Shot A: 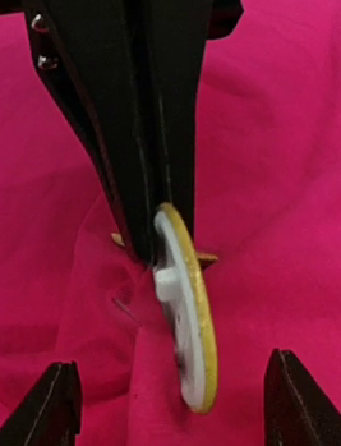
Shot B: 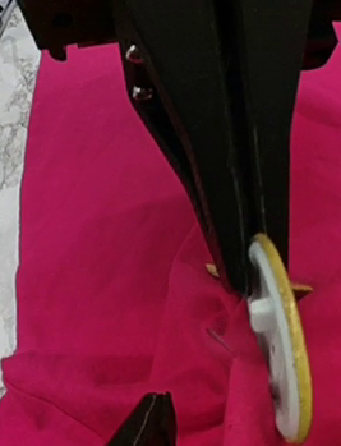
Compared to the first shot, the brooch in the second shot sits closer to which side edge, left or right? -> Right.
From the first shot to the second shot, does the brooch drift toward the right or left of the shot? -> Right.
